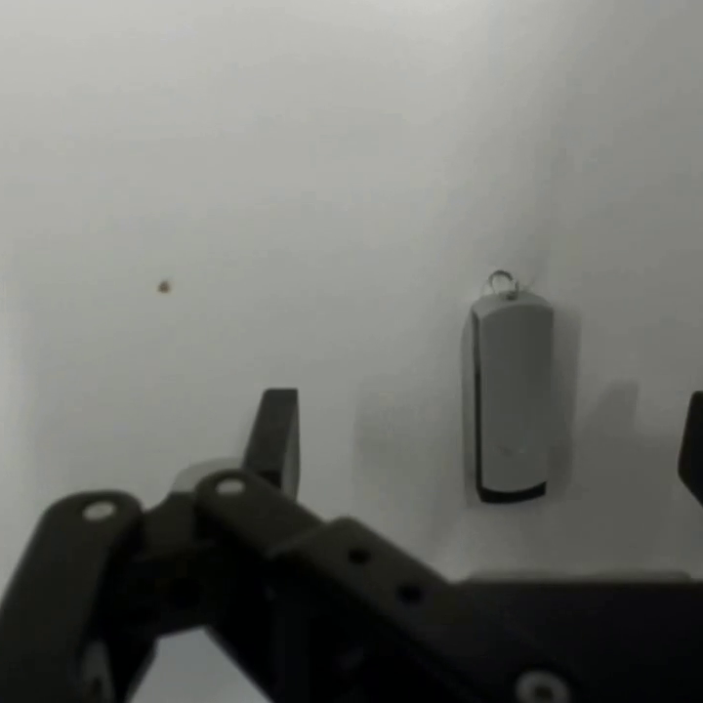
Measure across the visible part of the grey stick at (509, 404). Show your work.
Real span: about 5.8 cm
Edge pixels: (507, 271), (511, 503)
Apparent span = sqrt((511 - 507)^2 + (503 - 271)^2) = 232 px
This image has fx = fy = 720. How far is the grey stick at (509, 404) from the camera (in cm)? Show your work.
Distance = focal length * real span / apparent span = 720 * 5.8 / 232 = 18.0 cm
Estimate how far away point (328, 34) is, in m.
0.144
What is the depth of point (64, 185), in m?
0.151
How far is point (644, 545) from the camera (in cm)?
19.9
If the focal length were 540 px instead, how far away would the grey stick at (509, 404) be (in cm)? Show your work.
Distance = focal length * real span / apparent span = 540 * 5.8 / 232 = 13.5 cm
